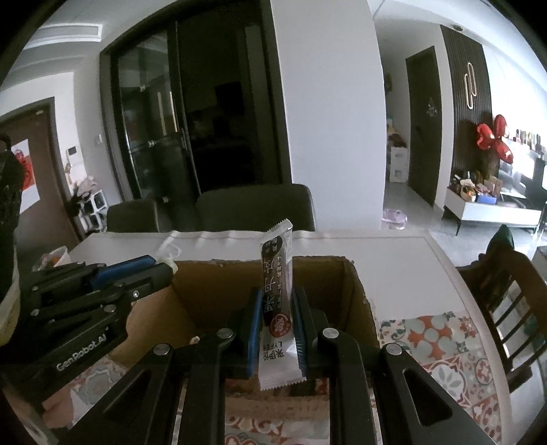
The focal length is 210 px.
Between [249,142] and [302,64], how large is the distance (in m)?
0.667

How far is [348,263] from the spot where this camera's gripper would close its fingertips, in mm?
111

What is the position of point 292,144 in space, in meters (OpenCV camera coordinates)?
(0.090, -0.538, 1.160)

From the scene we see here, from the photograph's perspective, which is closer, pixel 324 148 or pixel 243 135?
pixel 324 148

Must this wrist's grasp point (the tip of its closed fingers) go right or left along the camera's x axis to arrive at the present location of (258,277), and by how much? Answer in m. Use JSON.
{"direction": "left", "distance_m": 0.022}

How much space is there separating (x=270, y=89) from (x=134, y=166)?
1.340 m

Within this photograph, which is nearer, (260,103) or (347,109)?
(347,109)

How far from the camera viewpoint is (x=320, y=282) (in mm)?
236

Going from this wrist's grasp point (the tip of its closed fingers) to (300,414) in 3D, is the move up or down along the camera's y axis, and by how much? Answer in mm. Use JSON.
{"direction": "down", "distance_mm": 118}

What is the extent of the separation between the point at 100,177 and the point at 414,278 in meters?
2.395

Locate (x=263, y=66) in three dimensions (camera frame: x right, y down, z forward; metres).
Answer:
(-0.083, -1.077, 1.021)

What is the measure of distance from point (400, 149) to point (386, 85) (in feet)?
4.680

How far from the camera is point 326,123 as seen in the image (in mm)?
1062

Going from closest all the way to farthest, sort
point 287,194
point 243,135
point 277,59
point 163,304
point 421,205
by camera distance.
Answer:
point 163,304 → point 287,194 → point 277,59 → point 243,135 → point 421,205

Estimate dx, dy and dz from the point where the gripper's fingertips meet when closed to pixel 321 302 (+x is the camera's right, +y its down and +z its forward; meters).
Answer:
(0.055, 0.047, 0.124)

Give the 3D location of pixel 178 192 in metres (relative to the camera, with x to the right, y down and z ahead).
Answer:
(-0.816, -0.355, 1.588)

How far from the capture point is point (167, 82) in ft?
3.600

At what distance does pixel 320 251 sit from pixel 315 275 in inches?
10.43

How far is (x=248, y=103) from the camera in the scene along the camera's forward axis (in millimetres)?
1235

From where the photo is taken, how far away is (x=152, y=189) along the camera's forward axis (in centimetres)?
161.7

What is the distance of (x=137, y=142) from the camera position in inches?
54.52

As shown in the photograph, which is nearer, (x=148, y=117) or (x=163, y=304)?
(x=163, y=304)

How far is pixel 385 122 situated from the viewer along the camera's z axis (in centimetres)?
99.3

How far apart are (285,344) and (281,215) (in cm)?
52.7

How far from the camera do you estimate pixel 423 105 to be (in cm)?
194.7

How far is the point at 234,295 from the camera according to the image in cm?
25.7

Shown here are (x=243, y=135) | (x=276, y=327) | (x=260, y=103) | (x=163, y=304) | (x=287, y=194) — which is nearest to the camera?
(x=276, y=327)
